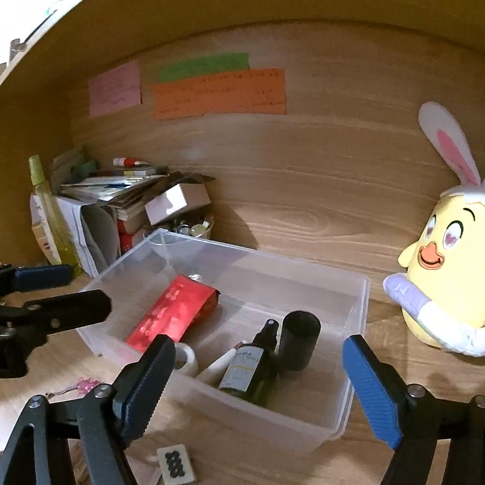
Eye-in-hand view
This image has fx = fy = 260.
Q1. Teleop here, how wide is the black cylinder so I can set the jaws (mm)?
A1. 24 mm.

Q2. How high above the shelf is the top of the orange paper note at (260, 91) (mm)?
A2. 268 mm.

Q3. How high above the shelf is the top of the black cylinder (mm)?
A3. 93 mm.

